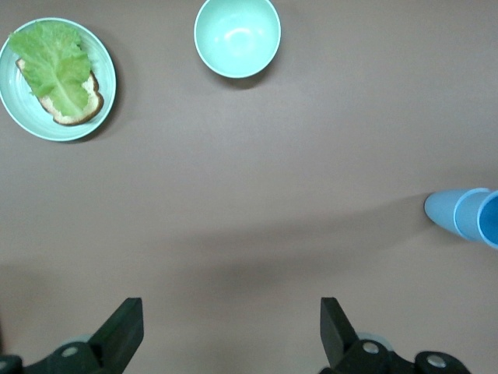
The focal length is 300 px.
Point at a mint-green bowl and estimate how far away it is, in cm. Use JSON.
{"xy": [237, 33], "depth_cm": 50.6}
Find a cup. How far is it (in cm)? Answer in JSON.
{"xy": [476, 216], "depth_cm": 39.7}
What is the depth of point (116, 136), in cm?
53.5
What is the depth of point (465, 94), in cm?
52.2
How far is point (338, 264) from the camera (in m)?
0.558
